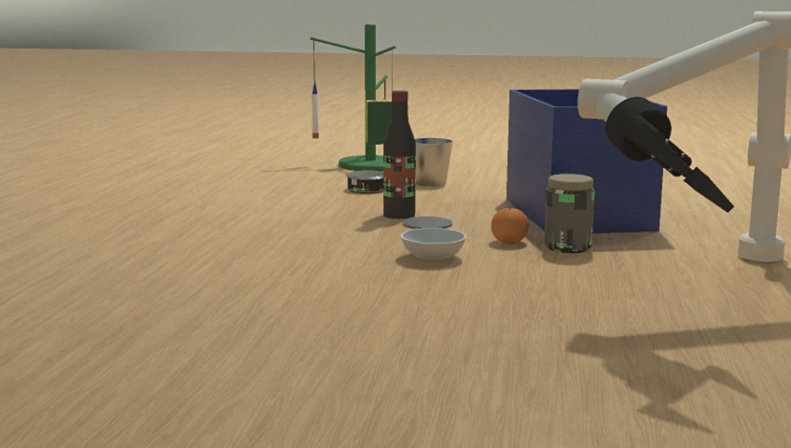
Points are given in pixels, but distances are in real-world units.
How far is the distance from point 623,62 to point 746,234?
4317mm

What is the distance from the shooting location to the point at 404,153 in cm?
184.3

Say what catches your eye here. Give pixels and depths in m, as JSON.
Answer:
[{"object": "can", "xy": [366, 182], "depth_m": 2.087}, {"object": "bottle", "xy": [399, 161], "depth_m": 1.846}]

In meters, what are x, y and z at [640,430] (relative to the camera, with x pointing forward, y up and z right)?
(0.984, -0.200, 0.237)

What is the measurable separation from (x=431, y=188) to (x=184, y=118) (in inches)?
53.92

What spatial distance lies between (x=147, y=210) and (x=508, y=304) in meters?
0.85

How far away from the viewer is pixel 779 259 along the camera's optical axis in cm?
158.1

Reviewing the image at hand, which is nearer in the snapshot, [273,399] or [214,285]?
[273,399]

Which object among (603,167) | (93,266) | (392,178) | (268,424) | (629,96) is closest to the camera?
(268,424)

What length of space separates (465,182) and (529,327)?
96.5cm

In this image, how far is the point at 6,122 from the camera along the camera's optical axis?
3.14 m

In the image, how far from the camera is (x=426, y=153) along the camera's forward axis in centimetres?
215.0

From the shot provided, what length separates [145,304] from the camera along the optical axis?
1.36 meters

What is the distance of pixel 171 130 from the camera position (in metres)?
3.00

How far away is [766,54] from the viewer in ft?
4.84

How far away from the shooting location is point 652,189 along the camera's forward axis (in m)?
1.76

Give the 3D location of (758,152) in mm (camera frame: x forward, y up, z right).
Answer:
(1554, 109, 555)

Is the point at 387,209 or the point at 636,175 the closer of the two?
the point at 636,175
